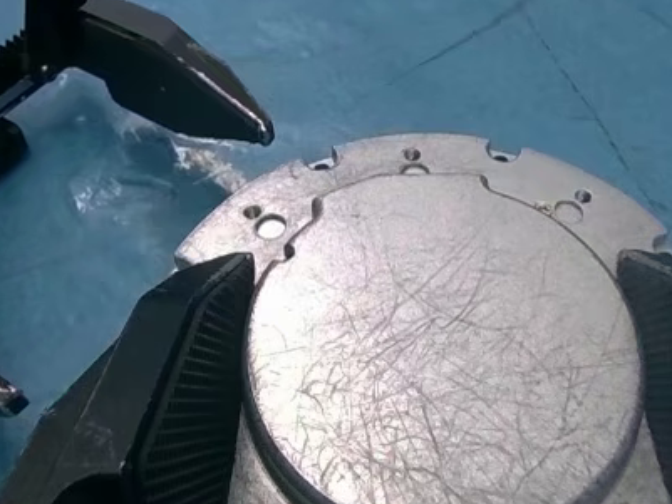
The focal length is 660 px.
How far is the point at (325, 359) from the point at (235, 335)? Measure in millimetres. No need to be exact. Number only.
Answer: 13
Which has the lower depth value, the point at (235, 335) or the point at (168, 94)?
Answer: point at (235, 335)
What is the distance between the camera and the point at (82, 180)? Measure in millimetres. No need to be exact. Number only.
Answer: 176
camera to the point at (444, 437) longer than camera to the point at (91, 64)?
Answer: no
Between the point at (325, 359) and the point at (108, 392), which is nearer the lens?
Answer: point at (108, 392)
Roughly how far is the point at (168, 94) from the point at (108, 392) in the actual scene? Measure in millimetres. No need to be exact. Number only.
Answer: 100
